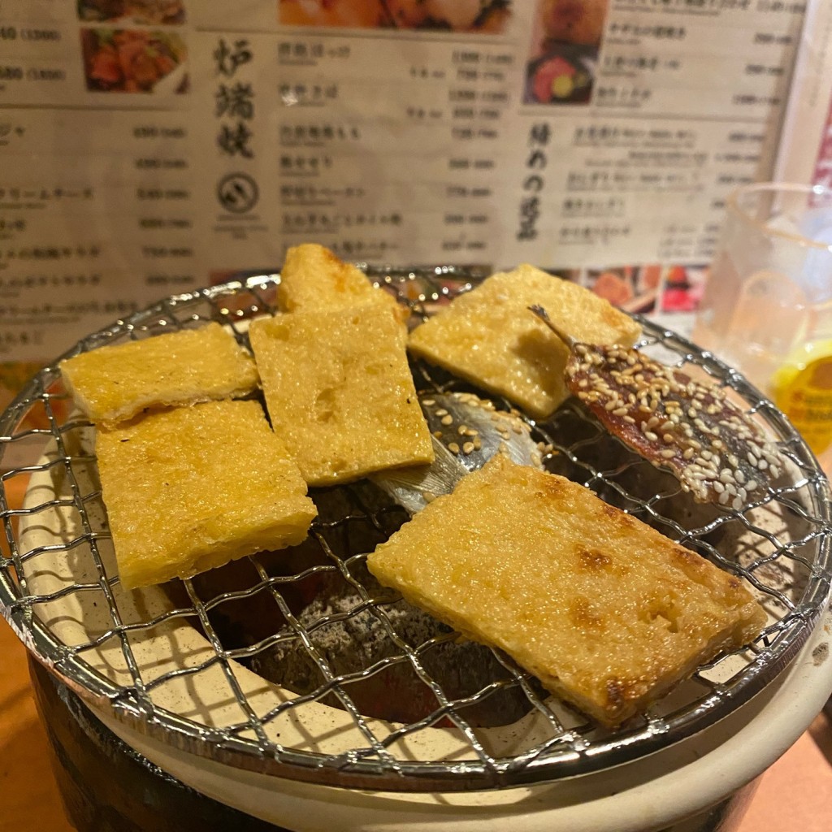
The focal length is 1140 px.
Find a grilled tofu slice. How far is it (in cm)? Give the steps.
Pixel: (566, 587)
Edges: (404, 526), (747, 643)
Span in pixels = sqrt((747 - 404)**2 + (643 - 526)**2) = 362 px
Actual span ~ 6.8 cm
Depth = focal length * actual span / span in pixels = 1140 * 6.8 / 362 = 21.4 cm
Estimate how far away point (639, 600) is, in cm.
21.3
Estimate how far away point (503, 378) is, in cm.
27.0
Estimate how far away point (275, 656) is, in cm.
24.0
